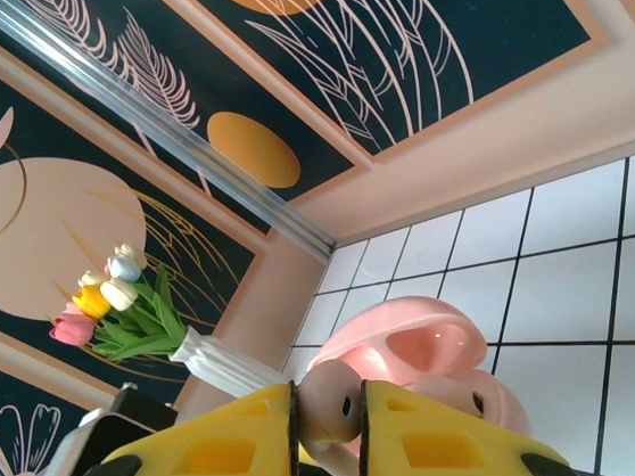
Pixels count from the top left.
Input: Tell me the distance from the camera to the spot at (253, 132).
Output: 72.3 centimeters
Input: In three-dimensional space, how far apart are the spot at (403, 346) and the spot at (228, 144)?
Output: 71.5 centimeters
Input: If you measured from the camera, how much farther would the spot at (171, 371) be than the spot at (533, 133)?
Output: 21.4 centimeters
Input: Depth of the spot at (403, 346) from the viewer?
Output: 10.9 centimeters
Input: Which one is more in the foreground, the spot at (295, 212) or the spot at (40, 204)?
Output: The spot at (40, 204)
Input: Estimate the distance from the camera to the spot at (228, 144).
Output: 77.6 centimeters
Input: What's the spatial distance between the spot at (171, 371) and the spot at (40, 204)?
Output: 32.6 centimeters
